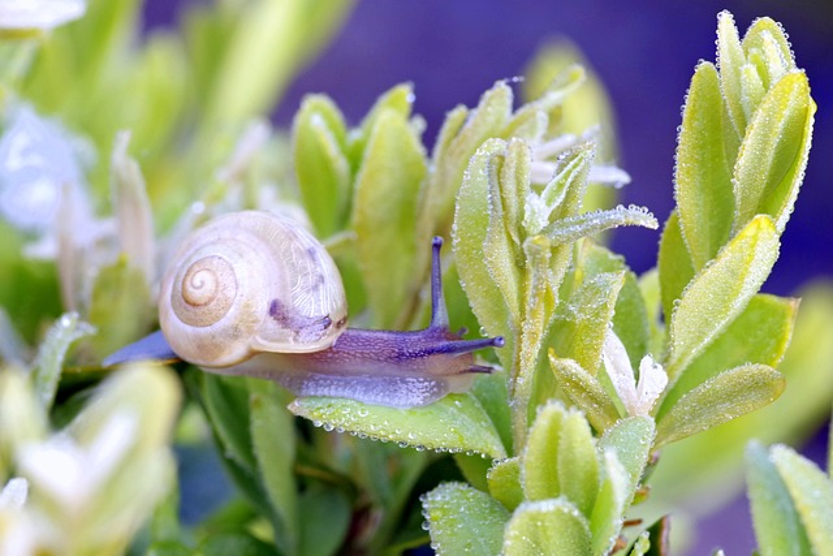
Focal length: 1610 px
1. Camera-to-dew covered leaf @ (475, 246) range (inches)? Number only.
5.1
2. Estimate how far from the lens the spot at (749, 353) is. Answer in inches. Number only.
5.2
3. Is the cream colored shell @ (250, 292) or the yellow-green leaf @ (411, 425) the nearer one?
yellow-green leaf
